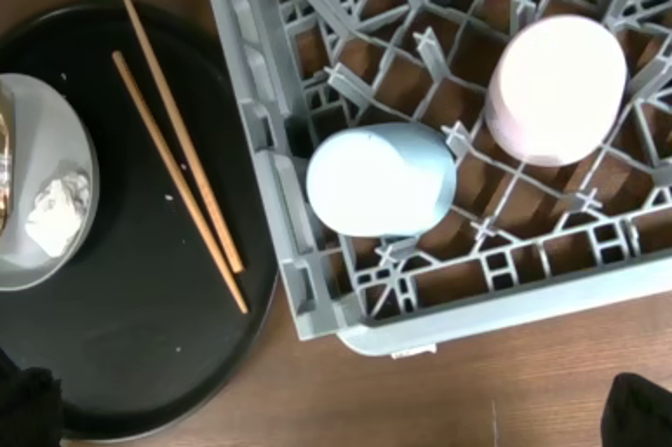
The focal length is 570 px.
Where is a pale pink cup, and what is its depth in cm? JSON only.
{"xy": [556, 84], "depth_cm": 26.9}
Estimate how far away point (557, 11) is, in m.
0.362
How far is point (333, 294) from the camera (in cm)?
36.2
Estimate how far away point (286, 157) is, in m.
0.336
